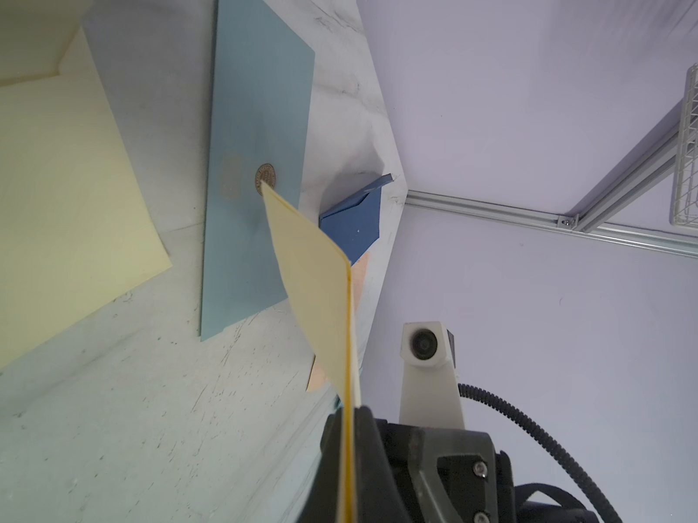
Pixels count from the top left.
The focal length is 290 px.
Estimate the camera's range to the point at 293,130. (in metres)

About 0.26 metres.

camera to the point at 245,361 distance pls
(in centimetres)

About 27 centimetres.

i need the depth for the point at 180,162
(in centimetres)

About 17 centimetres.

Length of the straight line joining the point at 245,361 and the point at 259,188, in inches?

About 6 inches.

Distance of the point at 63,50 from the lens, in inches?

About 5 inches.

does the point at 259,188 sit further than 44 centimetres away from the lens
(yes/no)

No.

